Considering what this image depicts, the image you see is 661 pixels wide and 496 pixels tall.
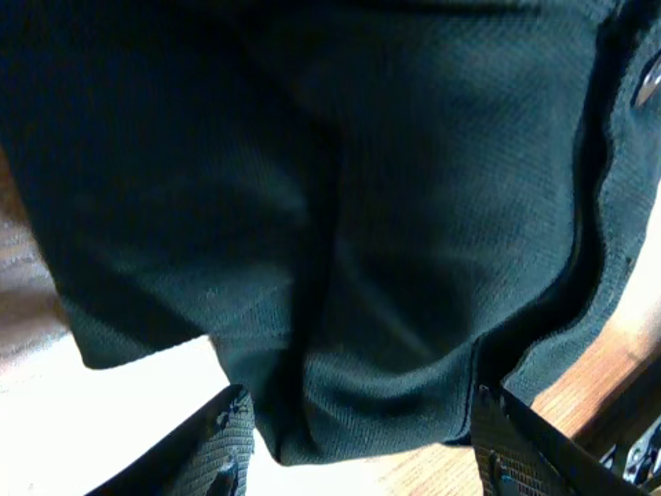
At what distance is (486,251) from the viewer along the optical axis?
0.227 ft

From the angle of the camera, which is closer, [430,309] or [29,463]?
[430,309]

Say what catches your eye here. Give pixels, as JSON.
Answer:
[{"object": "black shirt", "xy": [332, 207]}]

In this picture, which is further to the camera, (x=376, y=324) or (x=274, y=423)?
(x=274, y=423)

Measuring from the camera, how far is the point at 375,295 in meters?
0.083

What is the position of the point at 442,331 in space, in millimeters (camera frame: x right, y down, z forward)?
(21, 15, 81)

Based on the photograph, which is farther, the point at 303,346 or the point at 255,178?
the point at 303,346

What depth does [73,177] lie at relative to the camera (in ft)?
0.263

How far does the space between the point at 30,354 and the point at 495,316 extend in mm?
96

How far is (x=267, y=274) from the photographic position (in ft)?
0.296

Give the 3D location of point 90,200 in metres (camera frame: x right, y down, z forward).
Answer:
(-0.042, -0.008, 0.082)

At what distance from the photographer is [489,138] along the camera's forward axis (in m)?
0.060

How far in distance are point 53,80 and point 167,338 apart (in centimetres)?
4.9

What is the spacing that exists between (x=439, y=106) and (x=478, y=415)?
0.064 meters

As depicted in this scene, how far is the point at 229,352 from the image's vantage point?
113 mm

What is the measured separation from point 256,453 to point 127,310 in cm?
7.8

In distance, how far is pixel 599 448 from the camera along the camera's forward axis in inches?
11.80

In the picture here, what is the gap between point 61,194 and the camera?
0.082 meters
